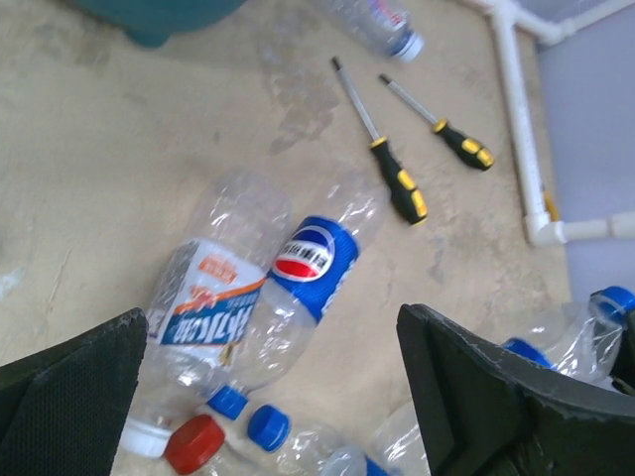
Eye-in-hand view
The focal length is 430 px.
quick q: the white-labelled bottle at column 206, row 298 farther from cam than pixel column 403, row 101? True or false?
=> False
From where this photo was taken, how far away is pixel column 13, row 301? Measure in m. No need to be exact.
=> 0.26
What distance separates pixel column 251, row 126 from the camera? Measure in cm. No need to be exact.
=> 38
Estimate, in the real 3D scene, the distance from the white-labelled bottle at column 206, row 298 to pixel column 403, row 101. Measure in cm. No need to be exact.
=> 37
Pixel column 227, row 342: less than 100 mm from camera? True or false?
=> False
